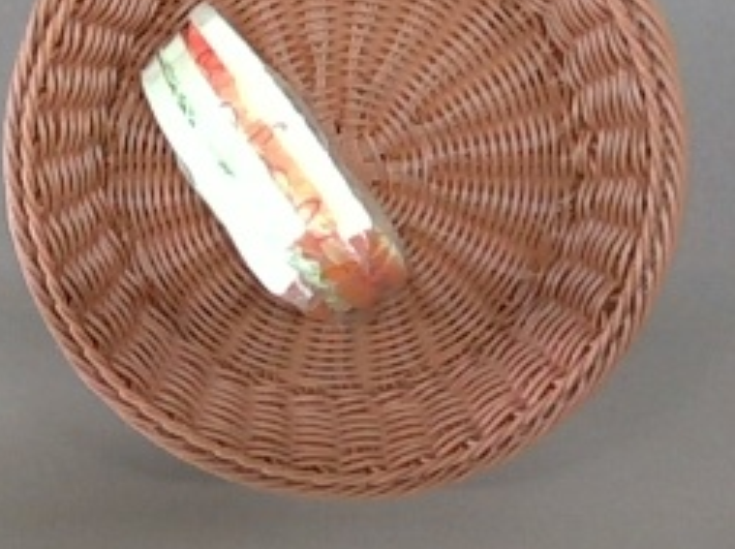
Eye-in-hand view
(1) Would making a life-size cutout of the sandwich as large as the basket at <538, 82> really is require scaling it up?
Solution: Yes
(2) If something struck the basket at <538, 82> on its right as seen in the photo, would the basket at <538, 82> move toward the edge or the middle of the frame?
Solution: The middle
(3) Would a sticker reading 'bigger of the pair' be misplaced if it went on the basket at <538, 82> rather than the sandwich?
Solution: No
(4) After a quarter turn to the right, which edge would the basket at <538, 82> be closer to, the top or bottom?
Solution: Bottom
